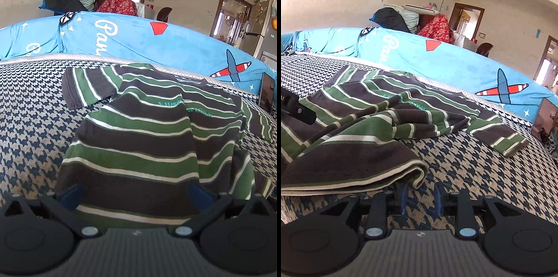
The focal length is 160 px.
**camera to the blue plane-print bolster near 133,40 distance pls
(in centimetres) Leave out the unit.**
45.6

**What's the depth of pixel 134,89 in this frame (centimetres)? Leave out the unit.**
31.0

**Can you see whether the houndstooth bed cover near 16,127 or pixel 231,31 is farther from the camera?**
pixel 231,31

**At what distance from the camera does pixel 232,67 appear (centimetres)? Leave out the unit.**
47.9

**Which would the camera see as farther away: pixel 231,71 or pixel 201,149?**
pixel 231,71

